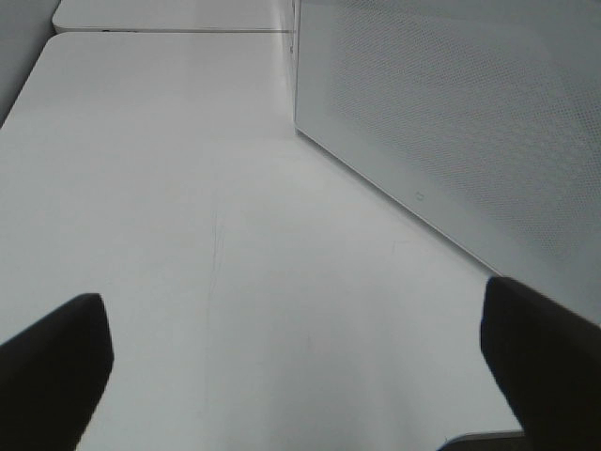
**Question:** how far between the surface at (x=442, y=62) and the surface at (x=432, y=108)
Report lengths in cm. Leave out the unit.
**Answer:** 4.0

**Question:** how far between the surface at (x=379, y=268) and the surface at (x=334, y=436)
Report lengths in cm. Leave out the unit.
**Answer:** 14.7

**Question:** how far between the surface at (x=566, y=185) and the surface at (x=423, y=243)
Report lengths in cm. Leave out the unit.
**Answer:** 14.7

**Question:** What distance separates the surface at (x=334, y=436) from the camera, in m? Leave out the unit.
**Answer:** 0.323

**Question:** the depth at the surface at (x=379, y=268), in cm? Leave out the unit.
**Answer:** 41.7

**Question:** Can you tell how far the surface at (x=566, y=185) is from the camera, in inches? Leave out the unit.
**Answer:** 12.2

